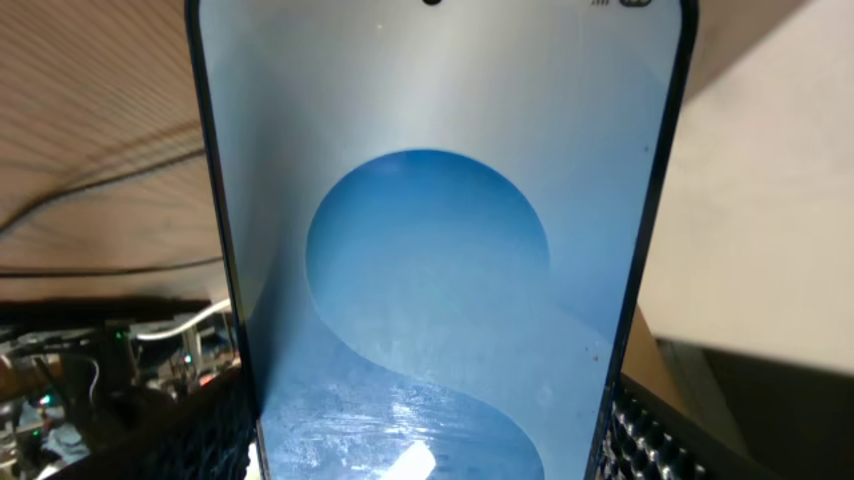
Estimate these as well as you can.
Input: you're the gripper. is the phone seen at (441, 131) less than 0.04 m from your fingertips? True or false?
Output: false
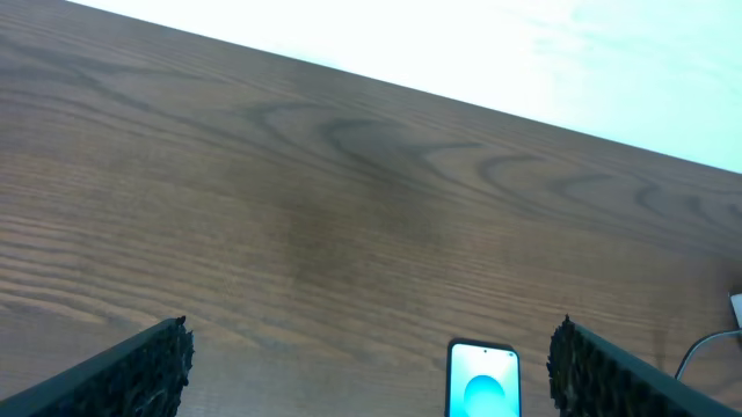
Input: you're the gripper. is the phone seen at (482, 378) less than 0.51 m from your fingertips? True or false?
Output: true
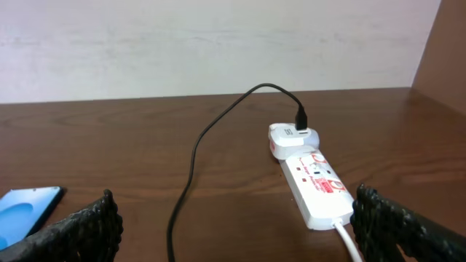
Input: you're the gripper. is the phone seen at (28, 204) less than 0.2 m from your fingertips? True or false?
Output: false
